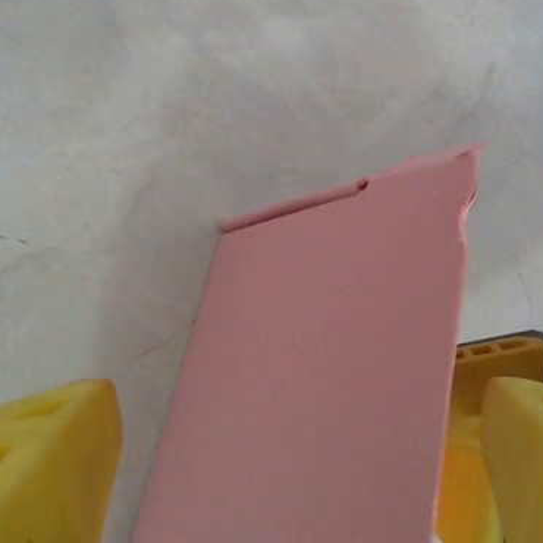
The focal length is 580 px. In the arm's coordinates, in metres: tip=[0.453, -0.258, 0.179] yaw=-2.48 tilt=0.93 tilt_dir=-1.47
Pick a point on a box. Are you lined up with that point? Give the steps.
Box: at (320, 352)
Where the gripper would land if lowered vertically: (54, 386)
Error right in the picture ≈ 0.051 m
Error up in the picture ≈ 0.010 m
Picture right, in the arm's axes = (cos(yaw), sin(yaw)) = (cos(-2.48), sin(-2.48)) = (-0.789, -0.614)
Picture up, in the arm's axes = (-sin(yaw), cos(yaw)) = (0.614, -0.789)
Move = error right * picture right + error up * picture up = 0.051 * (-0.789, -0.614) + 0.010 * (0.614, -0.789) = (-0.034, -0.039) m
Target = tip + move = (0.453, -0.258) + (-0.034, -0.039) = (0.419, -0.297) m
Distance to move = sqrt((-0.034)^2 + (-0.039)^2) = 0.052 m
Lined up (within 0.02 m)? 0.052 >= 0.02, so no
